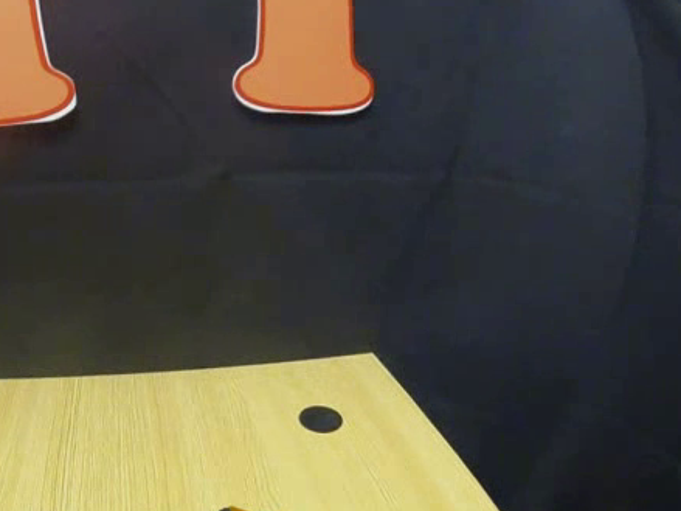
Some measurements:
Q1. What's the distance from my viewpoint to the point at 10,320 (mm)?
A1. It's about 489 millimeters away.

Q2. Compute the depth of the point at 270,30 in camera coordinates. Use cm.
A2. Roughly 47.5 centimeters.

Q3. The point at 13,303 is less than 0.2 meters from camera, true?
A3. No

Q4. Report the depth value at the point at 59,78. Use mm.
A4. 395 millimeters.

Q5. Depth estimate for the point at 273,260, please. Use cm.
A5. Close to 60.6 centimeters.

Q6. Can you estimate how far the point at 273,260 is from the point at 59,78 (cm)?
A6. Roughly 33.8 centimeters in a straight line.

